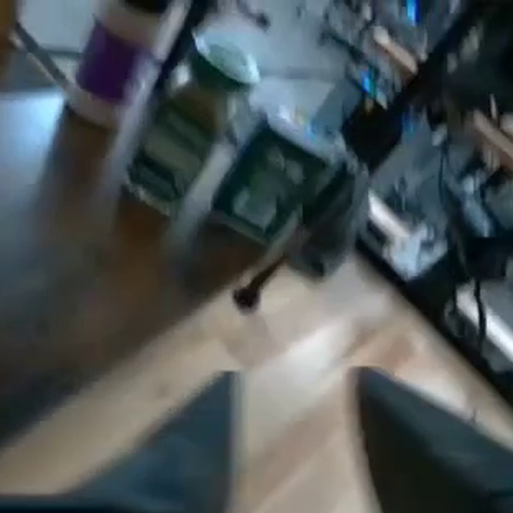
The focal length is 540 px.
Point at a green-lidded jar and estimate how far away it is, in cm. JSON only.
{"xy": [191, 117], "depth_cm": 37.7}
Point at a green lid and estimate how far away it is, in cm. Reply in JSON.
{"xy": [224, 66], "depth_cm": 36.4}
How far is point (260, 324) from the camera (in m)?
0.53
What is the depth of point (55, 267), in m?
0.29
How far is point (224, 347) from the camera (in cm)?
48.4
